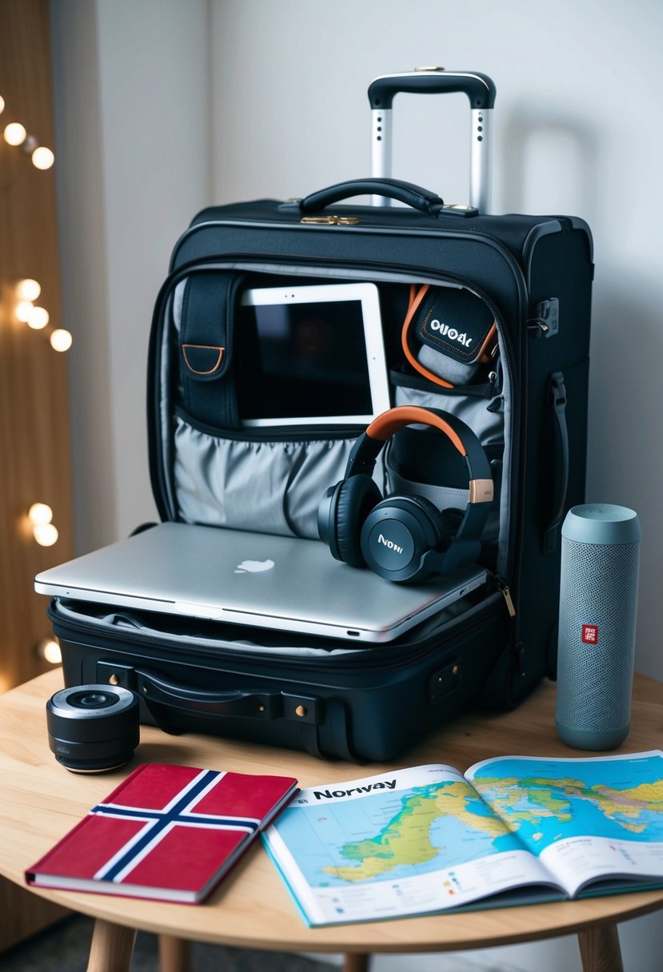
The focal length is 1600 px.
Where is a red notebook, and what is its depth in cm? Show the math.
Position in the image: (163, 833)
Edge pixels: (27, 880), (296, 788)
Apparent span = sqrt((296 - 27)**2 + (880 - 788)**2) = 284 px
Actual span ~ 21.3 cm
Depth = focal length * actual span / apparent span = 1600 * 21.3 / 284 = 120.0 cm
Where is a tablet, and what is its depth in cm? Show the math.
Position in the image: (310, 356)
Edge pixels: (236, 358), (384, 354)
Apparent span = sqrt((384 - 236)**2 + (358 - 354)**2) = 148 px
Actual span ~ 14.0 cm
Depth = focal length * actual span / apparent span = 1600 * 14.0 / 148 = 151.4 cm
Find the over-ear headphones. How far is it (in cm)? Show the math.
Position in the image: (404, 518)
Edge pixels: (343, 561), (477, 439)
Apparent span = sqrt((477 - 343)**2 + (561 - 439)**2) = 181 px
Actual span ~ 15.5 cm
Depth = focal length * actual span / apparent span = 1600 * 15.5 / 181 = 137.0 cm
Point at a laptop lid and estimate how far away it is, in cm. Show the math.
Position in the image: (253, 581)
Edge pixels: (39, 574), (478, 585)
Apparent span = sqrt((478 - 39)**2 + (585 - 574)**2) = 439 px
Actual span ~ 38.0 cm
Depth = focal length * actual span / apparent span = 1600 * 38.0 / 439 = 138.5 cm
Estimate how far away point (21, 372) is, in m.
1.734
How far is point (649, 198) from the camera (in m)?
1.525
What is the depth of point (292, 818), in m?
1.235
